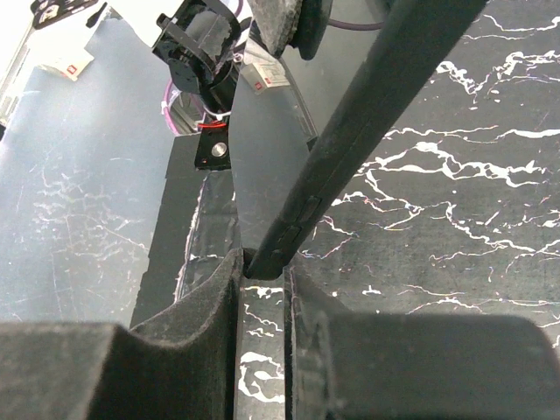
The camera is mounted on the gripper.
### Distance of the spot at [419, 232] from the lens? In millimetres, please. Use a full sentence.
The distance between the camera and the spot at [419, 232] comes out to 355 mm.

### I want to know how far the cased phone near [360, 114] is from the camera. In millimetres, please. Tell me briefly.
The depth of the cased phone near [360, 114] is 61 mm.

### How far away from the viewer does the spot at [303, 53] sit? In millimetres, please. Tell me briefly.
The depth at the spot at [303, 53] is 81 mm.

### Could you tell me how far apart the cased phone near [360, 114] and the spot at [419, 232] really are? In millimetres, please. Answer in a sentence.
Measured point to point, the cased phone near [360, 114] and the spot at [419, 232] are 319 mm apart.

